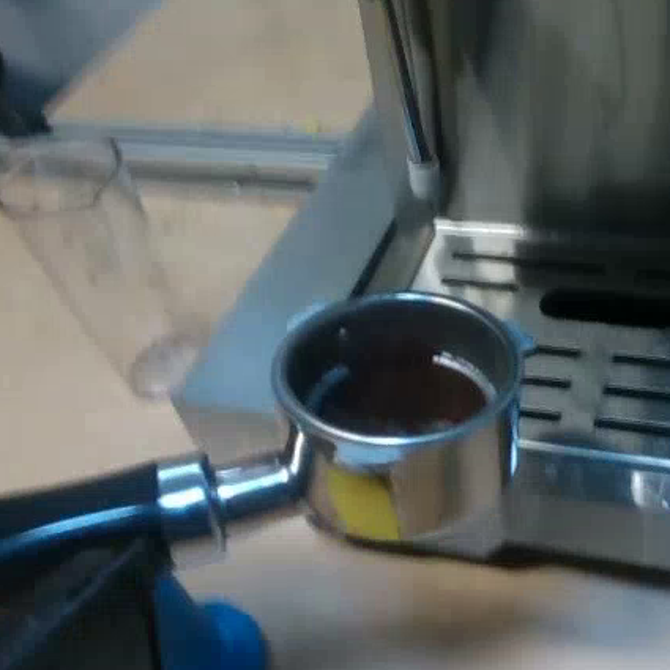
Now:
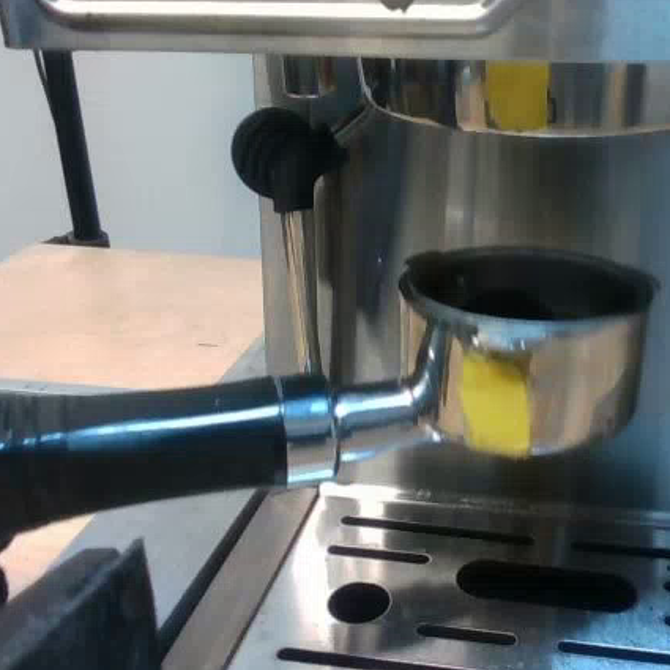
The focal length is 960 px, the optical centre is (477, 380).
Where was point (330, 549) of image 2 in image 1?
[443, 280]
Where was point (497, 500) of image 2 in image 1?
[581, 232]
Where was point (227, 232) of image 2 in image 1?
out of view
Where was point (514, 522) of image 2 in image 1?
[594, 252]
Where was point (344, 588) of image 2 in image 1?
hidden
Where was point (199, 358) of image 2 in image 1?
[345, 87]
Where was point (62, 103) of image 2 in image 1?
out of view
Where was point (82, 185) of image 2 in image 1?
out of view
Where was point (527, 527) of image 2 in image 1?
[603, 256]
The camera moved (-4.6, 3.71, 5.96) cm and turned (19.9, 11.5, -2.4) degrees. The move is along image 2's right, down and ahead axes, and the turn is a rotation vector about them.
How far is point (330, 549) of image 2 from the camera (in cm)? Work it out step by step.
In image 1: (443, 280)
Lens distortion: small
Without the rotation = (443, 280) rotated by (-19.9, -11.5, 2.4) degrees = (238, 616)
Parallax in x = 238 - 330 = -92 px
Pixels from centre = 238 - 477 = -239 px
Depth = (focal length · move right - pixels from centre · move ahead) / parallax = (960 · (-4.6) - (-239) · 5.96) / (-92) = (-4416 - (-1424.44)) / (-92) = -2991.56 / (-92) = 32.5 cm
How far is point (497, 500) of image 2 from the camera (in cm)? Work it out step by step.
In image 1: (581, 232)
Lens distortion: small
Without the rotation = (581, 232) rotated by (-19.9, -11.5, 2.4) degrees = (385, 570)
Parallax in x = 385 - 497 = -112 px
Pixels from centre = 385 - 477 = -92 px
Depth = (focal length · move right - pixels from centre · move ahead) / parallax = (960 · (-4.6) - (-92) · 5.96) / (-112) = (-4416 - (-548.32)) / (-112) = -3867.68 / (-112) = 34.5 cm
